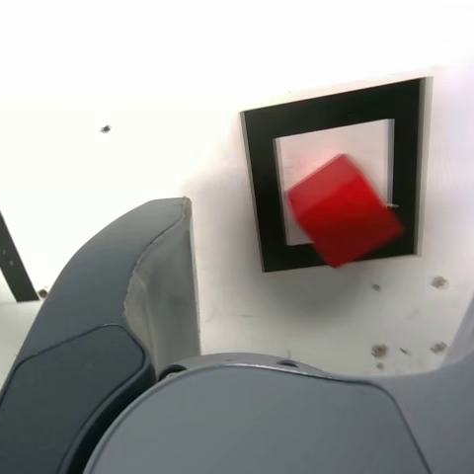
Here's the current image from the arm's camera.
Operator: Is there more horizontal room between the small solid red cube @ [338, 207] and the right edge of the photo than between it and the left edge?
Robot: No
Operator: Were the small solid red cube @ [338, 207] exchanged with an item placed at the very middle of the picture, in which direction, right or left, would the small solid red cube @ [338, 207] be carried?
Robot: Left
